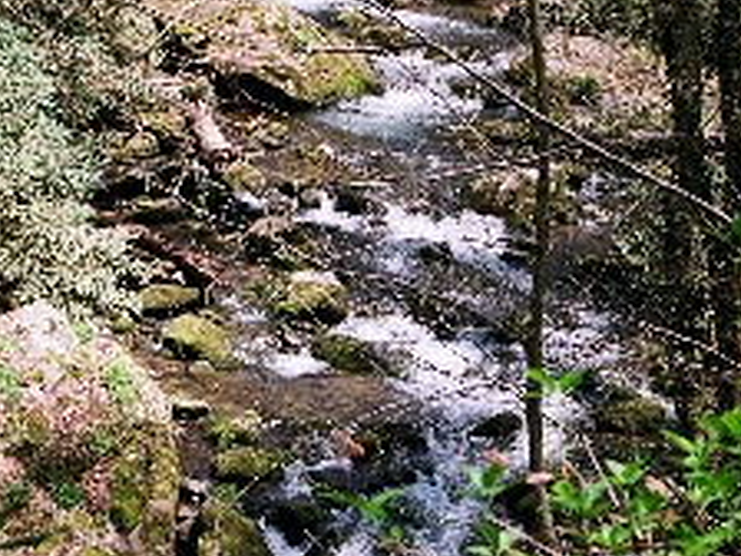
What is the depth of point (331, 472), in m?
9.203
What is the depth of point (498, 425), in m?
9.555
